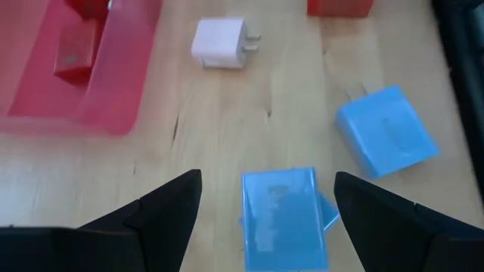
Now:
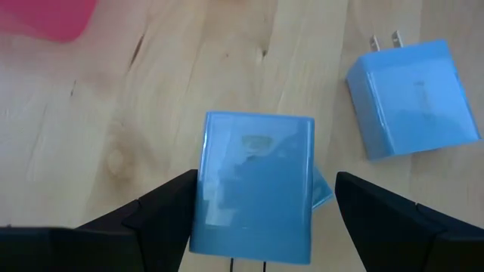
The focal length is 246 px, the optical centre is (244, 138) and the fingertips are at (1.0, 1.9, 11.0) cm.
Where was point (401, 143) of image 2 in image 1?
[382, 165]
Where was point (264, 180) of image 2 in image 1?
[287, 214]
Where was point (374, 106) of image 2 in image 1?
[357, 142]
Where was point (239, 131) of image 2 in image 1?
[264, 183]
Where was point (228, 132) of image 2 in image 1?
[257, 185]
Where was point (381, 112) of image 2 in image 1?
[362, 146]
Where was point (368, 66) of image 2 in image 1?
[347, 114]
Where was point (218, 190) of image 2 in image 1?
[258, 227]
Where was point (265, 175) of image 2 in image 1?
[287, 211]
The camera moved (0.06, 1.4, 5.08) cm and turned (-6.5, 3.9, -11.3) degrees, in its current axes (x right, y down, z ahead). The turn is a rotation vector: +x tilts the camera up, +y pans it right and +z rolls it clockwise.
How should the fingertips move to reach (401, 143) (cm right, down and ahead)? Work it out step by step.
In image 1: (382, 165)
Lens distortion: small
Without the rotation = (382, 165) rotated by (6.5, -3.9, 11.3) degrees = (355, 160)
Parallax in x = 355 - 401 = -46 px
Pixels from centre = 355 - 244 = 111 px
Depth = (focal length · move right - pixels from centre · move ahead) / parallax = (246 · 0.06 - 111 · 5.08) / (-46) = (14.76 - 563.88) / (-46) = -549.12 / (-46) = 11.9 cm
Right of the camera = (x - centre x) · depth / focal length = (401 - 244) · 11.9 / 246 = 7.6 cm
Down from the camera = (y - centre y) · depth / focal length = (143 - 138) · 11.9 / 246 = 0.2 cm
From the fingertips = (right, down, depth) - fingertips = (7.6, 0.2, 11.9) - (1.0, 1.9, 11.0) = (6.6, -1.7, 0.9) cm
Is that point where the fingertips would close? no
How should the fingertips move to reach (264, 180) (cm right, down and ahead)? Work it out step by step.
In image 1: (287, 214)
Lens distortion: small
Without the rotation = (287, 214) rotated by (6.5, -3.9, 11.3) degrees = (257, 189)
Parallax in y = 189 - 180 = 9 px, too small to triangulate
Estimated depth ≈ 9.2 cm
Right of the camera = (x - centre x) · depth / focal length = (264 - 244) · 9.2 / 246 = 0.7 cm
Down from the camera = (y - centre y) · depth / focal length = (180 - 138) · 9.2 / 246 = 1.6 cm
From the fingertips = (right, down, depth) - fingertips = (0.7, 1.6, 9.2) - (1.0, 1.9, 11.0) = (-0.3, -0.3, -1.8) cm
Is that point where the fingertips would close? yes
